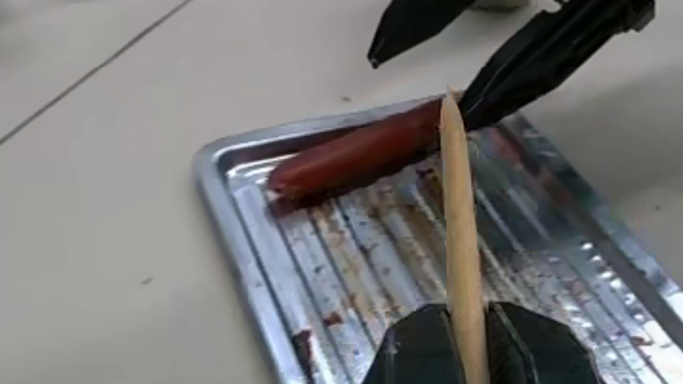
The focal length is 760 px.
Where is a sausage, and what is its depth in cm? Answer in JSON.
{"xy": [388, 146], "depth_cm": 28.3}
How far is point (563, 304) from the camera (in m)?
0.252
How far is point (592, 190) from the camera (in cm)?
29.1
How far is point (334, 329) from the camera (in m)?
0.237
